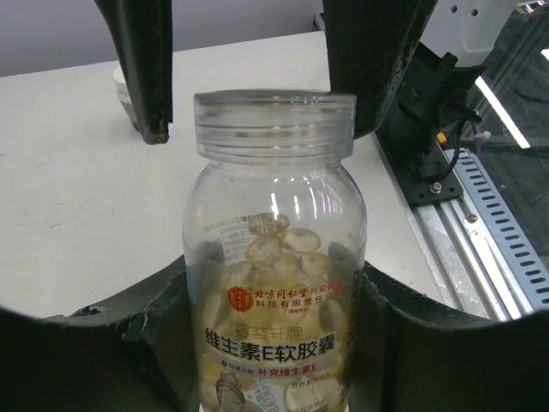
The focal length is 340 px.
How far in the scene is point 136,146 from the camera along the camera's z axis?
0.456 meters

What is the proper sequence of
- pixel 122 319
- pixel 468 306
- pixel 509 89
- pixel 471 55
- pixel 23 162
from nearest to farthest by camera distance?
pixel 122 319 < pixel 471 55 < pixel 468 306 < pixel 23 162 < pixel 509 89

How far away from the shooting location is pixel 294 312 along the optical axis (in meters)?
0.079

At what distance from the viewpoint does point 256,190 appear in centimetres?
7.5

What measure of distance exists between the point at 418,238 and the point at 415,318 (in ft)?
1.151

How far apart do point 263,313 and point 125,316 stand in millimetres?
30

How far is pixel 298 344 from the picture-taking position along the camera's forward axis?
0.082 meters

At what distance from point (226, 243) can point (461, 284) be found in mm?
363

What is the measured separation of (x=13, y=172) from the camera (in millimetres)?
438

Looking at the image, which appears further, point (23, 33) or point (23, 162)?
point (23, 33)

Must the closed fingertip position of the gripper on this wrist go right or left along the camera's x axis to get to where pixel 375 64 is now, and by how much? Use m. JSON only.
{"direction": "right", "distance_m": 0.026}

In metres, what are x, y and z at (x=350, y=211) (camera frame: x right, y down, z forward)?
(0.019, 0.001, 0.086)

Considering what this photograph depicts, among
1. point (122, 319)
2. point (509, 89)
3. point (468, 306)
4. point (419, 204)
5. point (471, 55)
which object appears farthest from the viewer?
point (509, 89)

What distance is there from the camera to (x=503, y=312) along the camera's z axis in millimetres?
348

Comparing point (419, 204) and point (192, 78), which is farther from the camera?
point (192, 78)

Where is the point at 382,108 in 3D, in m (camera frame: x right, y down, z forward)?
(0.030, -0.028, 0.092)

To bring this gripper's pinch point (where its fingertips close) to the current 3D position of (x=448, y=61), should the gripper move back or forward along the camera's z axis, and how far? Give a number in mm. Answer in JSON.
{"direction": "forward", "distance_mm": 159}

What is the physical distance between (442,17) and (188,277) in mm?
332

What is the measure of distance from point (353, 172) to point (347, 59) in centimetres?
34.4

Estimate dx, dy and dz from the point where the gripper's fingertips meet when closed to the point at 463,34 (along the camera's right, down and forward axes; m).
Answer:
(0.165, -0.171, 0.142)

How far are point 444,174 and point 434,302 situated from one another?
1.228 ft

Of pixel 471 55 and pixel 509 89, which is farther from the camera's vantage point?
pixel 509 89

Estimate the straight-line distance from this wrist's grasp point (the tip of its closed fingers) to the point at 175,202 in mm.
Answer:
292

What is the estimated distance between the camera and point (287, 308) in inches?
3.09

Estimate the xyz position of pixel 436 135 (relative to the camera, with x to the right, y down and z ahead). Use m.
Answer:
(0.196, -0.090, 0.405)

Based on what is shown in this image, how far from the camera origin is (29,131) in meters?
0.472

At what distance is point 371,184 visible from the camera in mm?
423
